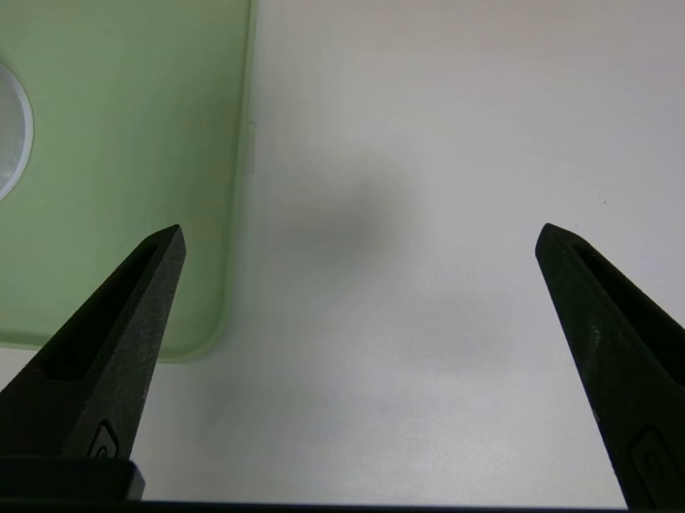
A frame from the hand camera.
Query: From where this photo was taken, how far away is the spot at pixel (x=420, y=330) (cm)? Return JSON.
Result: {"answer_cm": 26}
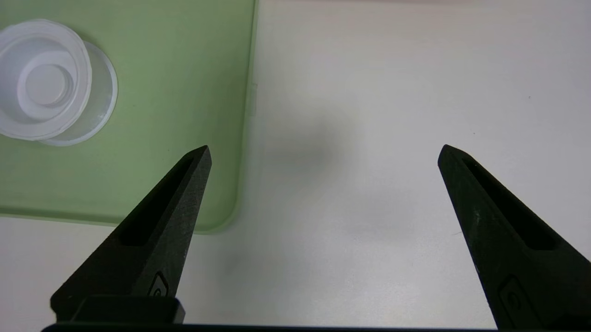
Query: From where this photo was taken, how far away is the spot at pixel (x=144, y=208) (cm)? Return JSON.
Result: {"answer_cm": 8}
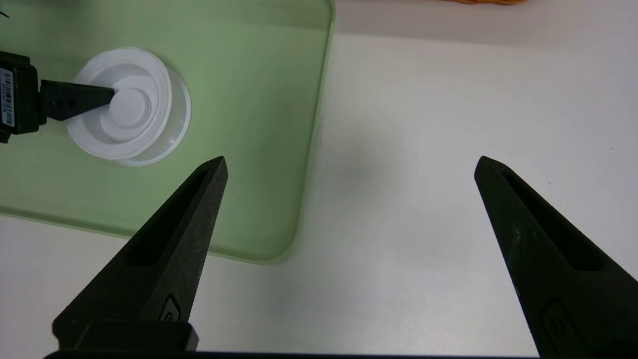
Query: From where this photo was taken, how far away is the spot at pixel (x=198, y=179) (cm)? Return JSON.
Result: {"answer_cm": 10}
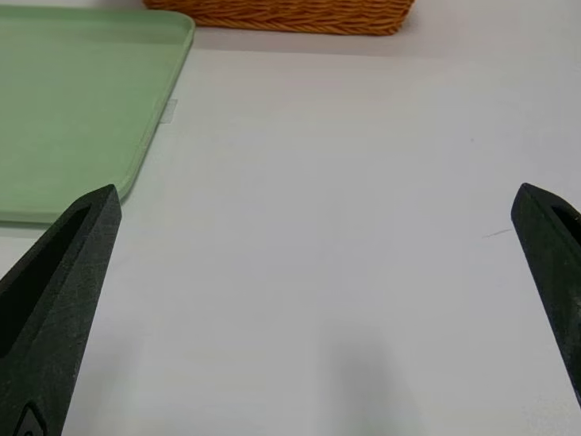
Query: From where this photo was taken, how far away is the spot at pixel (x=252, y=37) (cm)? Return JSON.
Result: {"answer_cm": 44}
